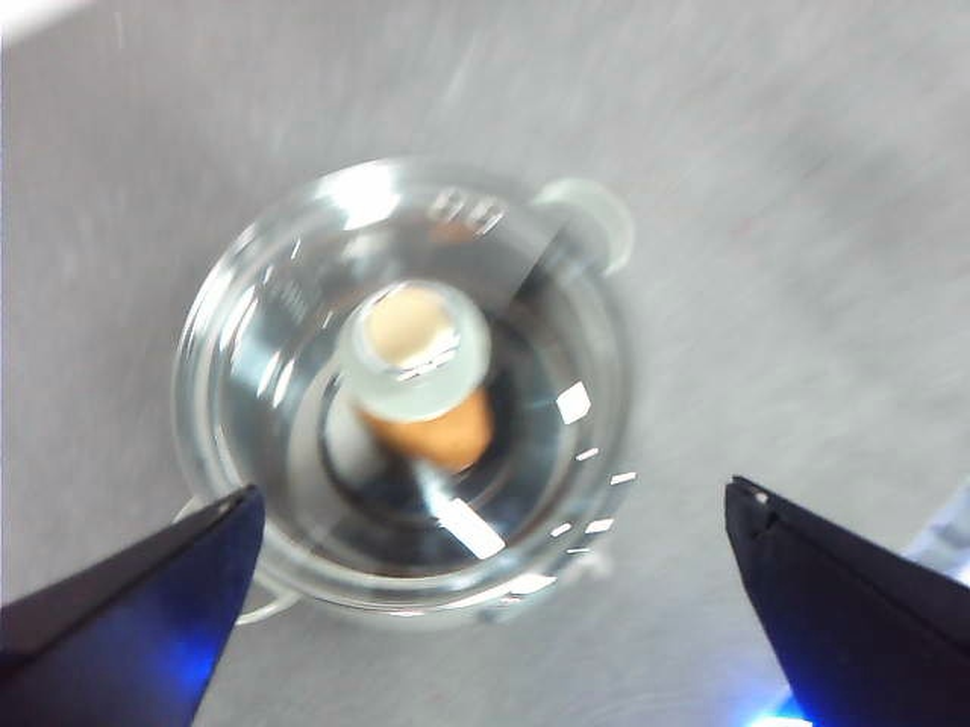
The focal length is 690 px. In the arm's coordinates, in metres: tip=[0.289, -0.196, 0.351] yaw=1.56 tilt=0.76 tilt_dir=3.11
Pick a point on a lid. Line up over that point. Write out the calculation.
Lid: pixel (402, 362)
Spot straight below the gripper: (488, 595)
Gap right in the image ≈ -0.038 m
Gap up in the image ≈ 0.090 m
Image right, in the arm's axes = (cos(yaw), sin(yaw)) = (cos(1.56), sin(1.56)) = (0.011, 1.000)
Image up, in the arm's axes = (-sin(yaw), cos(yaw)) = (-1.000, 0.011)
Move = gap right * image right + gap up * image up = -0.038 * (0.011, 1.000) + 0.090 * (-1.000, 0.011) = (-0.090, -0.037) m
Target = tip + move = (0.289, -0.196) + (-0.090, -0.037) = (0.199, -0.233) m
Distance to move = sqrt((-0.090)^2 + (-0.037)^2) = 0.097 m
Lined up before moving (within 0.02 m)? 0.097 >= 0.02, so no
